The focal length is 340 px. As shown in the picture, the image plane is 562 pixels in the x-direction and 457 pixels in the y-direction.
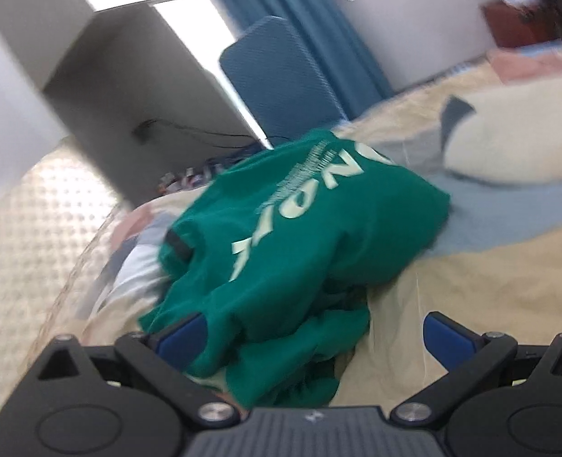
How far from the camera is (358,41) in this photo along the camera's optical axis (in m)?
2.00

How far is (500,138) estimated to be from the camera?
359 mm

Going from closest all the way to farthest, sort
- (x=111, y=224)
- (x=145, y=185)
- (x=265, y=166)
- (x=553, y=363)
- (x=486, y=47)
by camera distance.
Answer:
1. (x=553, y=363)
2. (x=265, y=166)
3. (x=111, y=224)
4. (x=145, y=185)
5. (x=486, y=47)

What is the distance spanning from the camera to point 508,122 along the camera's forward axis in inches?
14.33

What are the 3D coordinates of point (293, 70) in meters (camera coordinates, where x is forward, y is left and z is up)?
(1.352, -0.040, 0.682)

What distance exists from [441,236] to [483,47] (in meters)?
2.39

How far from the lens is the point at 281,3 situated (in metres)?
1.90

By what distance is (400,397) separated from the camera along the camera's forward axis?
0.26 m

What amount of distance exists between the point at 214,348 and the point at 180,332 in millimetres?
234

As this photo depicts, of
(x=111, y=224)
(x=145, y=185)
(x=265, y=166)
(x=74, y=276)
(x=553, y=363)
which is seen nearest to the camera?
(x=553, y=363)

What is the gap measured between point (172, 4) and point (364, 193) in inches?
63.28

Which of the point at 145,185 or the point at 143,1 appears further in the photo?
the point at 145,185

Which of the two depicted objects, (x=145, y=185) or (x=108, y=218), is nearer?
(x=108, y=218)

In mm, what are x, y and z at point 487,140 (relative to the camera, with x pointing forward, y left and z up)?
(370, -264, 118)

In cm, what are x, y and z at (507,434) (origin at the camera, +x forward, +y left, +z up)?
(4.1, -3.9, -3.6)

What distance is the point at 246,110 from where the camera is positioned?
1.51 m

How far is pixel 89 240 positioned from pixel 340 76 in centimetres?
178.0

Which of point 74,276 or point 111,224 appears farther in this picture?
point 111,224

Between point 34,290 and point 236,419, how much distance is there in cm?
112.5

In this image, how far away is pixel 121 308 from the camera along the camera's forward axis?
2.156 ft

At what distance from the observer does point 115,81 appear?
146.0cm

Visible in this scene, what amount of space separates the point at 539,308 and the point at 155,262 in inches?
28.85

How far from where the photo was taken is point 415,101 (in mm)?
659
